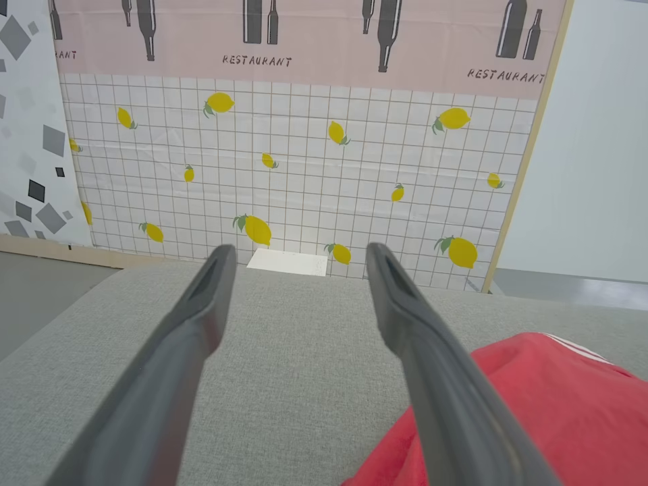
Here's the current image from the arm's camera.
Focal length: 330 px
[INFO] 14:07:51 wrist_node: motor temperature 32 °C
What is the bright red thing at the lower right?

It looks like a piece of red fabric, possibly a garment, with white stripes near its top edge.

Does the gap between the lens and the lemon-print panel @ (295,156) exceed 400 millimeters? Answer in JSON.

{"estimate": true}

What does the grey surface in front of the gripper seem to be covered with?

Grey woven fabric

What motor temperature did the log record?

The log recorded a motor temperature of 32 °C.

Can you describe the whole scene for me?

Two grey gripper fingers reach over a grey, fabric-like surface, with a red cloth lying at the lower right. Behind it stands a backdrop with yellow lemons on a white grid and a pink band above showing dark bottles and the word RESTAURANT. To the left is a white panel patterned with grey and black squares, and to the right is a plain pale panel.

